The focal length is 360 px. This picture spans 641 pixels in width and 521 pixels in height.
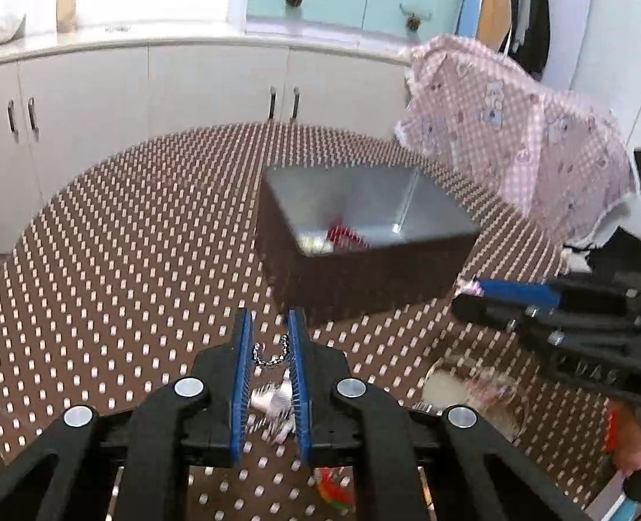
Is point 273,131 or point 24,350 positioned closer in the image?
point 24,350

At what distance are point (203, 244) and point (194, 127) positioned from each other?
758mm

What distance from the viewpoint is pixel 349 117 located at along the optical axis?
1.044 m

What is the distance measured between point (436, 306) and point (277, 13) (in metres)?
0.949

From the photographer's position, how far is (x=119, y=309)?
0.678 ft

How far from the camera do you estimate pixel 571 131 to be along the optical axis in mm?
768

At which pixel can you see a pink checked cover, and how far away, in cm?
(513, 127), 77.3 cm

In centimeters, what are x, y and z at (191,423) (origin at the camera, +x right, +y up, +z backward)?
(-2.5, -3.4, -6.5)

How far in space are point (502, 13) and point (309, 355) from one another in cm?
139.4

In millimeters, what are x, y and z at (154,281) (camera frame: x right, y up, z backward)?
(-115, -16, -232)

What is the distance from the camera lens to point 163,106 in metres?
0.824

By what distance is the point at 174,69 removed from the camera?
2.531ft

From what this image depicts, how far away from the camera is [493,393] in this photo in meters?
0.204

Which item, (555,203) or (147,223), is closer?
(147,223)

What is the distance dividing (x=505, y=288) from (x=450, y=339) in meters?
0.073

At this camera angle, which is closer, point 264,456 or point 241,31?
point 264,456

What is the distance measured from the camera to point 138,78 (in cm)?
74.9

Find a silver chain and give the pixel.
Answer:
[270,357]

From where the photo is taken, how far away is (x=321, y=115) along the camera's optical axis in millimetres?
1008
